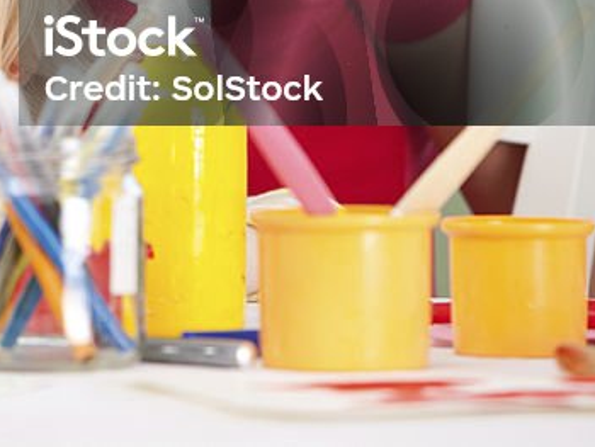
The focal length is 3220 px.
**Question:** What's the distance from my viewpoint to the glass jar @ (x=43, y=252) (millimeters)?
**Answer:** The glass jar @ (x=43, y=252) sits 1284 mm from the camera.

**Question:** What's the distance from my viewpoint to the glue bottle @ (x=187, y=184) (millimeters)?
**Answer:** Relative to the camera, the glue bottle @ (x=187, y=184) sits at a depth of 1341 mm.

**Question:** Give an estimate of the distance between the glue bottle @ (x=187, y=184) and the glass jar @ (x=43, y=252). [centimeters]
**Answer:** The real-world distance between the glue bottle @ (x=187, y=184) and the glass jar @ (x=43, y=252) is approximately 8.8 cm.

